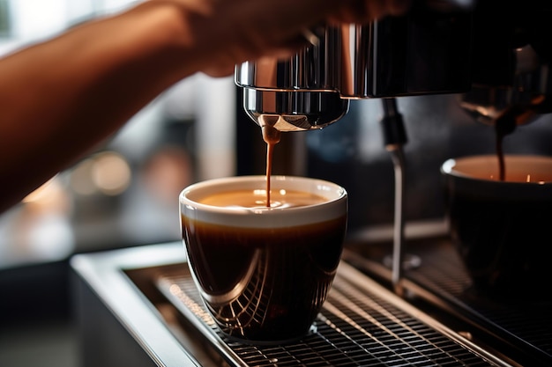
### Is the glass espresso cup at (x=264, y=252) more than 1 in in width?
Yes.

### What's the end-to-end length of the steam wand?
4.4 in.

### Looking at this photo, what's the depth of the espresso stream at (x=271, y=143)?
20.7 in.

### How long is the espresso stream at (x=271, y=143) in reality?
1.5 in.

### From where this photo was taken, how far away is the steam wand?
24.7 in.

